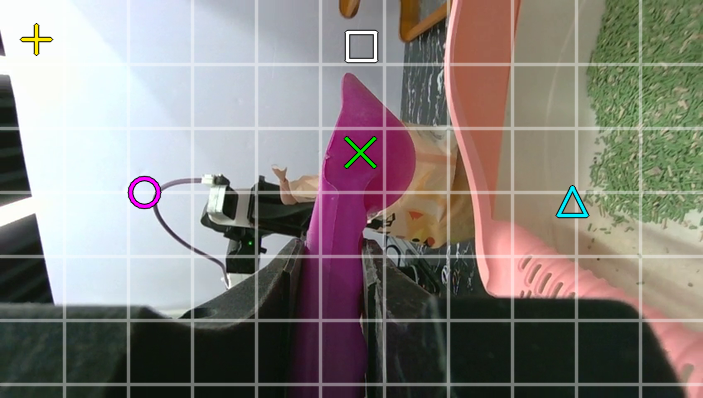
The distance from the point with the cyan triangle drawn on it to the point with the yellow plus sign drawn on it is 43.8 inches.
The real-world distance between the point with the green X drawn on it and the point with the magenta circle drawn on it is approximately 37.3 inches.
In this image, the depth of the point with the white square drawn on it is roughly 36.2 inches.
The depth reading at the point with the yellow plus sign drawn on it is 32.2 inches.
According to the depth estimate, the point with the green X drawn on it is 6.7 inches from the camera.
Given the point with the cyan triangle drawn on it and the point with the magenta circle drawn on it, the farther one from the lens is the point with the magenta circle drawn on it.
